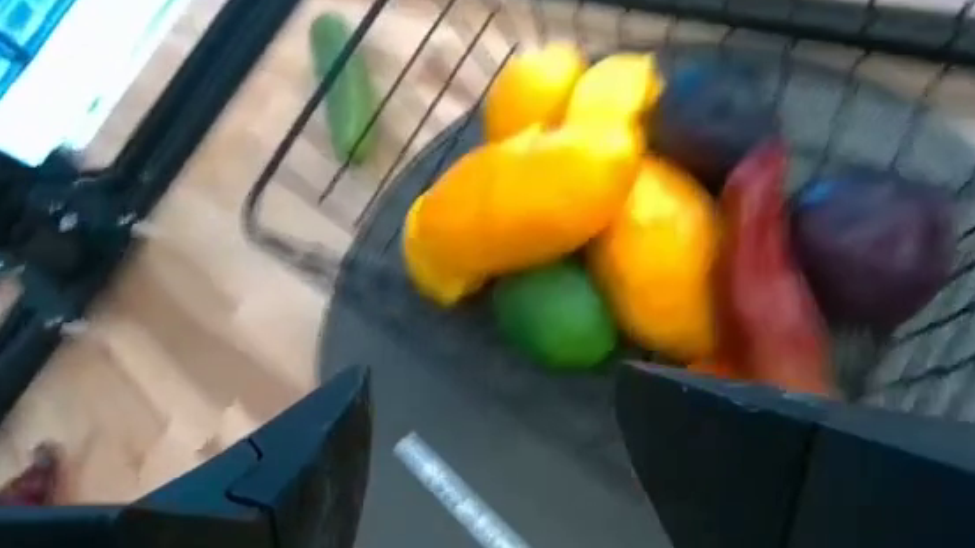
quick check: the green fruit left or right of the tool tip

right

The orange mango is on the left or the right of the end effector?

right

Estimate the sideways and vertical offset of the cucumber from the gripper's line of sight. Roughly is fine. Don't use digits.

ninety-two millimetres left and forty-eight millimetres up

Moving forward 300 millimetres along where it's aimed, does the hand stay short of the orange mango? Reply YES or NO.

NO

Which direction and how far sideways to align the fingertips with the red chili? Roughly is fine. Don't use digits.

one hundred fifteen millimetres right

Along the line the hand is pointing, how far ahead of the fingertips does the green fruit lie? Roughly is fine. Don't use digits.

one hundred fifty-five millimetres

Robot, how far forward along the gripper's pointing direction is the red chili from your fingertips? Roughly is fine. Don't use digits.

one hundred twenty millimetres

